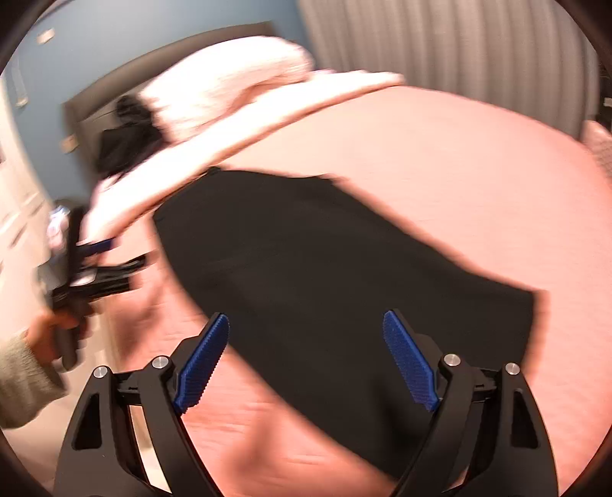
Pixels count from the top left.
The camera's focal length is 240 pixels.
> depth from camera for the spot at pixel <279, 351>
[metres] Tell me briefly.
In camera coordinates, the spot at pixel <279, 351> has a depth of 0.197 metres.
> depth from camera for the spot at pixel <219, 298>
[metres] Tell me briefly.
In camera coordinates, the spot at pixel <219, 298> has a depth of 0.250 metres.
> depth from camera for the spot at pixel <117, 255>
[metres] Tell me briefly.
In camera coordinates, the spot at pixel <117, 255> has a depth of 0.371 metres.
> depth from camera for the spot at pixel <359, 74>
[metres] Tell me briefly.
In camera coordinates, the spot at pixel <359, 74> has a depth of 0.995 metres.
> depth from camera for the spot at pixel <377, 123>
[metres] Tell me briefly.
In camera coordinates, the spot at pixel <377, 123> has a depth of 0.539 metres.
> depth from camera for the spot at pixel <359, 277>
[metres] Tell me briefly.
In camera coordinates, the spot at pixel <359, 277> has a depth of 0.233 metres.
